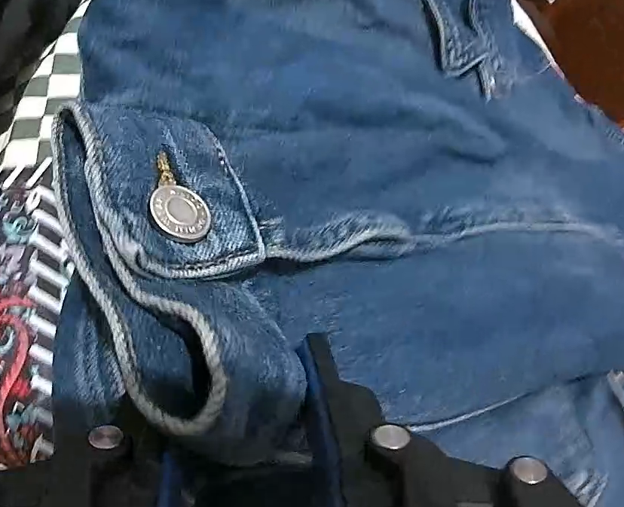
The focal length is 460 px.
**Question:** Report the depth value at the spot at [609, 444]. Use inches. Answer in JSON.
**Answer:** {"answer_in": 6.1}

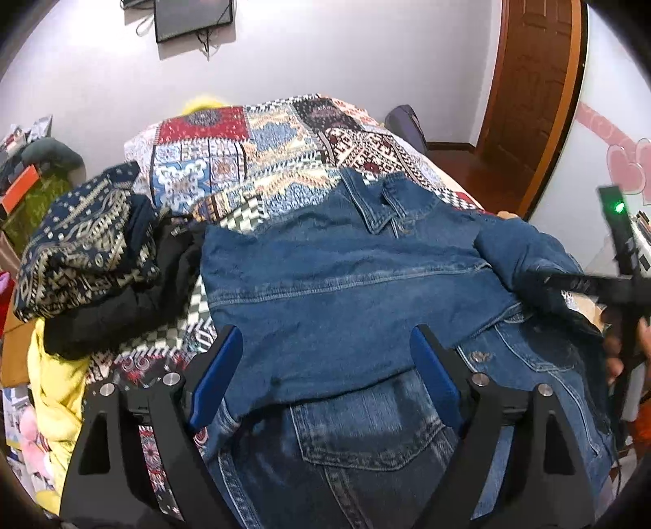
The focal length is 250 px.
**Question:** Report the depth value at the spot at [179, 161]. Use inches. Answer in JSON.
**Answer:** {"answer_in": 17.0}

